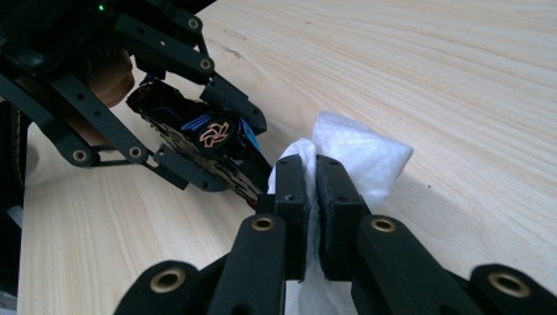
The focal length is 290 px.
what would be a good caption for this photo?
two black robot grippers at work over a light tabletop, one with a dark patterned item and one with something soft and white.
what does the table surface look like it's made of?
it looks like pale wood, or a laminate with a wood grain pattern.
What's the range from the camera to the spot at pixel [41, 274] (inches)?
roughly 8.3 inches
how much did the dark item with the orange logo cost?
i can't tell its price from the photo.
